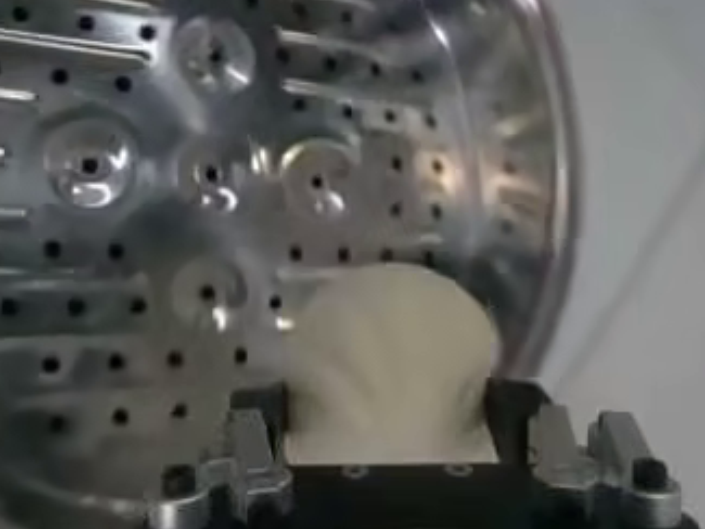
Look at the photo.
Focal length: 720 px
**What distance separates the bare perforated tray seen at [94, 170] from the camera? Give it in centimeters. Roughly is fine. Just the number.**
29

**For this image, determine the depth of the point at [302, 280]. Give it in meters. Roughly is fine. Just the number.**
0.33

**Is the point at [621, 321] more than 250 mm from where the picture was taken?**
Yes

